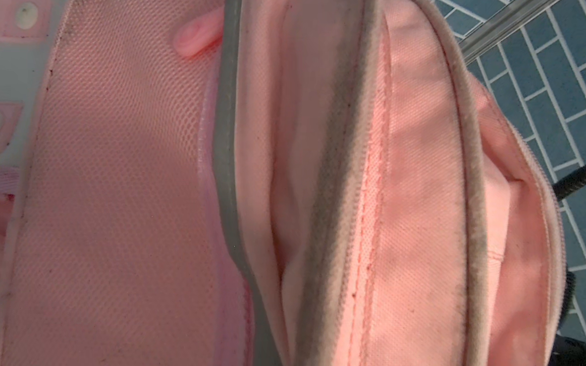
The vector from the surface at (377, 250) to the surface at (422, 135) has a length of 0.035 m.
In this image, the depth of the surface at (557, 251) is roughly 0.132 m.
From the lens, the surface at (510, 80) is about 0.620 m away.
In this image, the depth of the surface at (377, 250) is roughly 0.094 m.
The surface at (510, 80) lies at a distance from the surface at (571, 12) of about 0.119 m.
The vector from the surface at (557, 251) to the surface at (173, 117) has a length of 0.156 m.
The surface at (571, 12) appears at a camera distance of 0.548 m.
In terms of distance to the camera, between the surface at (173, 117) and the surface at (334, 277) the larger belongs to the surface at (173, 117).
